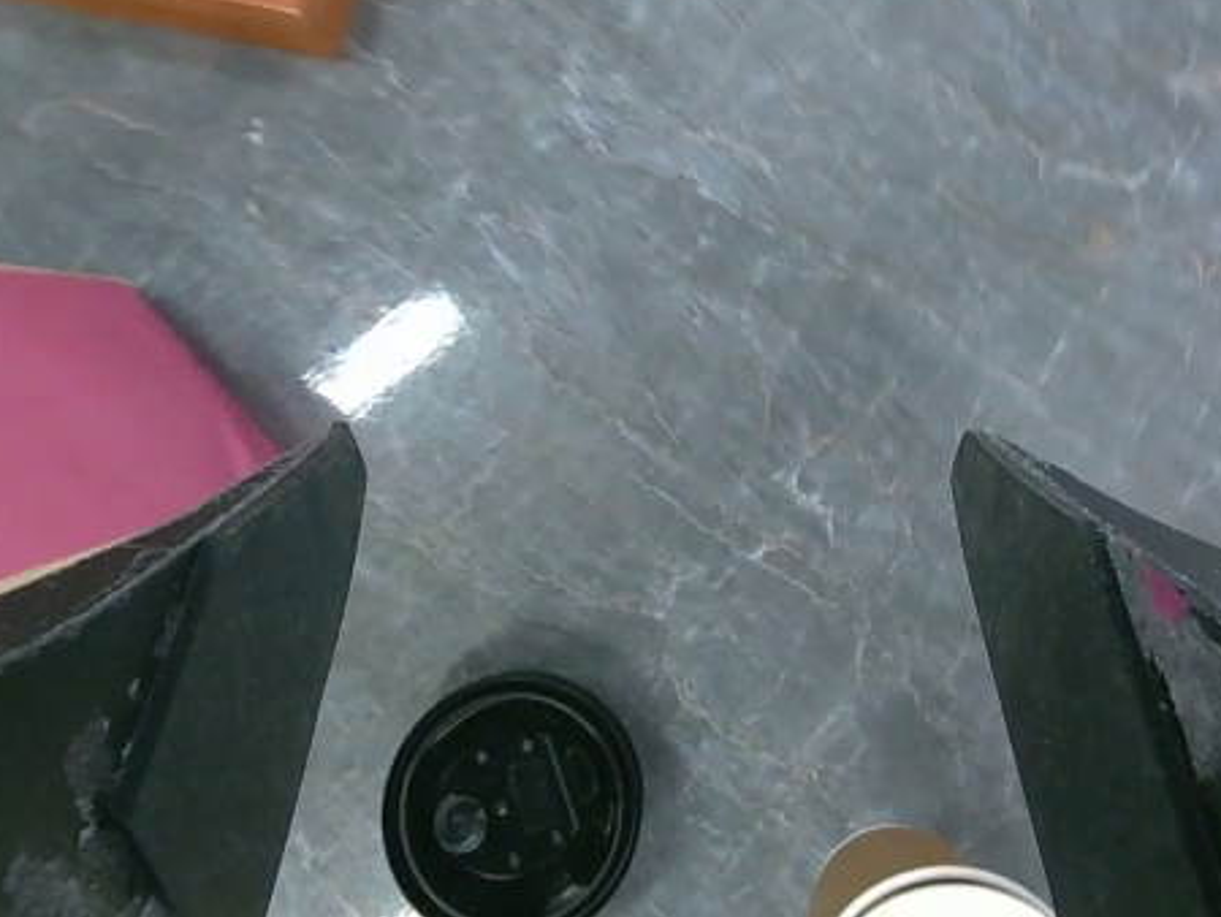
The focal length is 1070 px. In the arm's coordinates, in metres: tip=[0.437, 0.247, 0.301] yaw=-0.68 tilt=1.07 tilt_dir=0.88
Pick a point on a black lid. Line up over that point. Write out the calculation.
Black lid: pixel (516, 790)
Spot straight below the gripper: (649, 505)
Gap right in the picture ≈ -0.049 m
Gap up in the picture ≈ -0.104 m
Picture right, in the arm's axes = (cos(yaw), sin(yaw)) = (cos(-0.68), sin(-0.68)) = (0.778, -0.629)
Picture up, in the arm's axes = (-sin(yaw), cos(yaw)) = (0.629, 0.778)
Move = gap right · picture right + gap up · picture up = -0.049 · (0.778, -0.629) + (-0.104) · (0.629, 0.778) = (-0.104, -0.050) m
New position = tip + move = (0.437, 0.247) + (-0.104, -0.050) = (0.333, 0.197) m
Distance to move = √((-0.104)² + (-0.050)²) = 0.115 m
Lined up before the move (within 0.02 m)? 0.115 ≥ 0.02, so no
